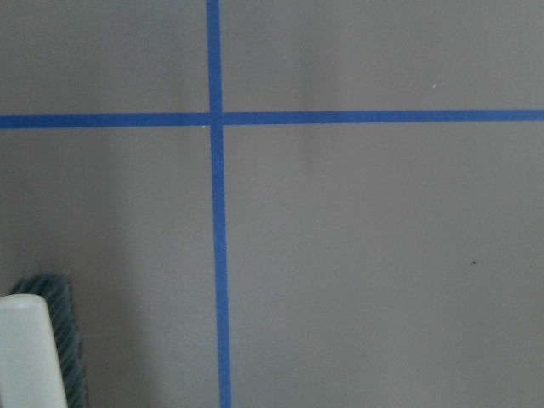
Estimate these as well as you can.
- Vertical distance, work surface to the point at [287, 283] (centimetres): 0.0
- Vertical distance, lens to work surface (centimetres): 31.7
